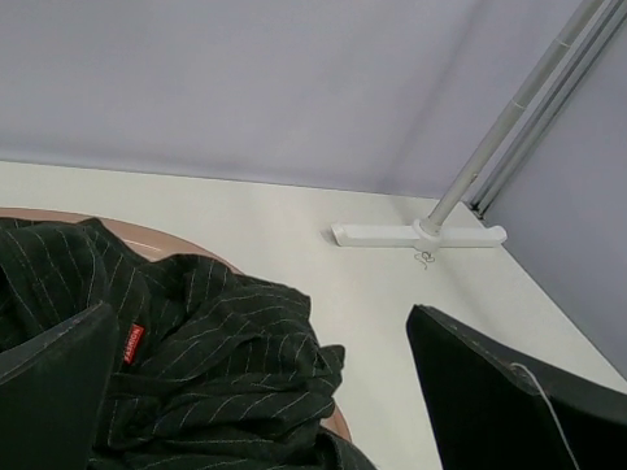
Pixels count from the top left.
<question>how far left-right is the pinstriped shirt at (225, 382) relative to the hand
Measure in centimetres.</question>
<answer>Left: 2.4 cm.</answer>
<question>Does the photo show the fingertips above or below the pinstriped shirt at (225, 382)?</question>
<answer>Above.</answer>
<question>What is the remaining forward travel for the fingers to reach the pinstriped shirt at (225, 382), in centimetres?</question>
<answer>Approx. 4.6 cm.</answer>
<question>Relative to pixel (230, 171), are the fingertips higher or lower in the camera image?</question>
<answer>Lower.</answer>
